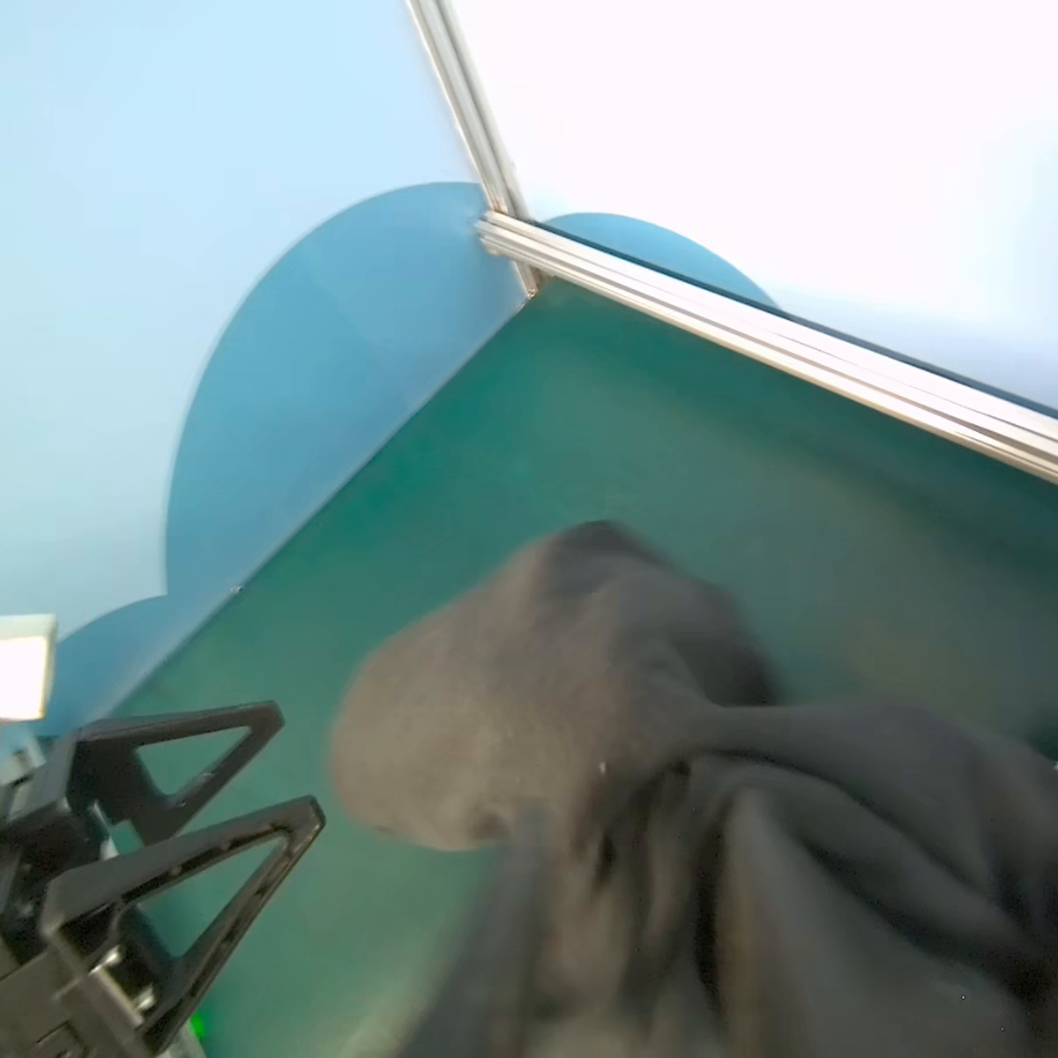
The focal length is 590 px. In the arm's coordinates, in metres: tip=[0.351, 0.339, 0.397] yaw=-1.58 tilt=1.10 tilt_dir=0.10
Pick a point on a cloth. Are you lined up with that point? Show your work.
Cloth: at (775, 861)
Going straight down, the gripper lands at: (730, 930)
Error right in the picture ≈ 0.025 m
Error up in the picture ≈ -0.004 m
Picture right, in the arm's axes = (cos(yaw), sin(yaw)) = (cos(-1.58), sin(-1.58)) = (-0.009, -1.000)
Picture up, in the arm's axes = (-sin(yaw), cos(yaw)) = (1.000, -0.009)
Move = error right * picture right + error up * picture up = 0.025 * (-0.009, -1.000) + (-0.004) * (1.000, -0.009) = (-0.004, -0.025) m
Target = tip + move = (0.351, 0.339) + (-0.004, -0.025) = (0.347, 0.314) m
Length of the move = sqrt((-0.004)^2 + (-0.025)^2) = 0.025 m
Lined up (within 0.02 m)? 0.025 >= 0.02, so no
